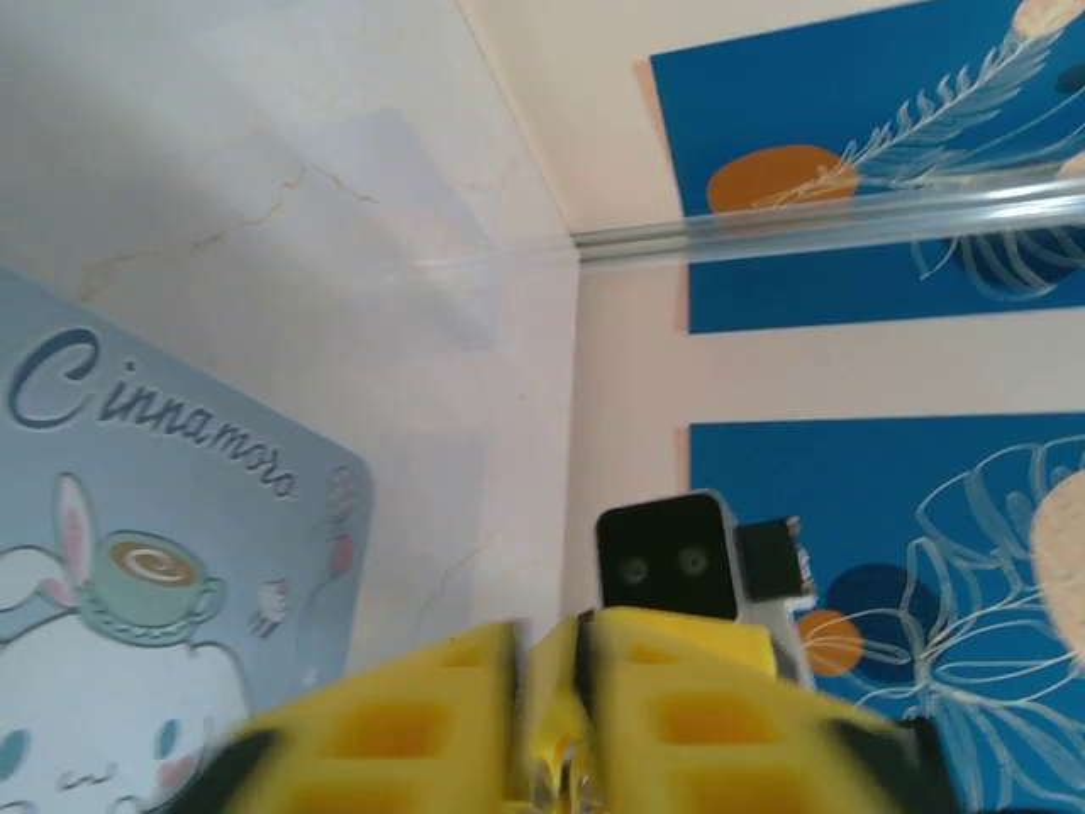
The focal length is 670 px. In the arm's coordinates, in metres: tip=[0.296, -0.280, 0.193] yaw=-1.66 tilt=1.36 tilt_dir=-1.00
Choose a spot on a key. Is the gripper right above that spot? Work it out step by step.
Key: at (561, 786)
Where the gripper would land: (18, 632)
Offset right in the image: about 0.013 m
Offset up in the image: about -0.022 m
Image right, in the arm's axes = (cos(yaw), sin(yaw)) = (cos(-1.66), sin(-1.66)) = (-0.089, -0.996)
Image up, in the arm's axes = (-sin(yaw), cos(yaw)) = (0.996, -0.089)
Move = offset right * image right + offset up * image up = 0.013 * (-0.089, -0.996) + (-0.022) * (0.996, -0.089) = (-0.023, -0.011) m
Goal = tip + move = (0.296, -0.280) + (-0.023, -0.011) = (0.273, -0.291) m
Distance to move = sqrt((-0.023)^2 + (-0.011)^2) = 0.025 m
Lined up (within 0.02 m)? 0.025 >= 0.02, so no
